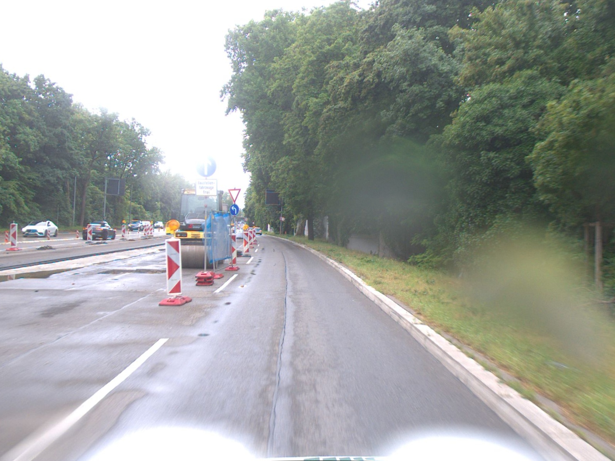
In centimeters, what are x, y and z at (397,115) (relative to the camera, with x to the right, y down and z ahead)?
(409, -499, 2805)

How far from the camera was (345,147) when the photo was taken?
33.0 metres

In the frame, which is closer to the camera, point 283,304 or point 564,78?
point 283,304

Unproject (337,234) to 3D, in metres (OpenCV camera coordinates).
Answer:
(2.62, 0.30, 53.88)

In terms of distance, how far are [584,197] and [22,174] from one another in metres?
59.0

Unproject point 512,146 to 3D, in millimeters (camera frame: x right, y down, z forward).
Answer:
(4991, -1962, 15004)

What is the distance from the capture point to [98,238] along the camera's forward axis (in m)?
44.1

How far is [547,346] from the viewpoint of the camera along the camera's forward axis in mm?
7109

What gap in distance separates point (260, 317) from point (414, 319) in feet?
8.73

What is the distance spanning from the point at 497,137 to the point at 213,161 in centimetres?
740

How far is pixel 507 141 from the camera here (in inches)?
596

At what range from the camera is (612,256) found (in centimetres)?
1263

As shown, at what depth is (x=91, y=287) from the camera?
1541cm

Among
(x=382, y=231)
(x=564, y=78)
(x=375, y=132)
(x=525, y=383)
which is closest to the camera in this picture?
(x=525, y=383)

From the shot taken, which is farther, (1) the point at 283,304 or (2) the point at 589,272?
(2) the point at 589,272

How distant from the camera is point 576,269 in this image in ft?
43.4

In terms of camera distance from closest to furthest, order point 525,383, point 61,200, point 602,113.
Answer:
point 525,383 < point 602,113 < point 61,200

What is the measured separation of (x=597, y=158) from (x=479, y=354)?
21.8ft

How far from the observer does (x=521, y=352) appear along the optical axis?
660cm

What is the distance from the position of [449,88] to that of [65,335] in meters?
19.3

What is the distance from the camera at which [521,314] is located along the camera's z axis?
31.7ft

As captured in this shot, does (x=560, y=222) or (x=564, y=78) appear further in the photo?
(x=564, y=78)

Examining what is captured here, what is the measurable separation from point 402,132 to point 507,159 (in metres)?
10.9
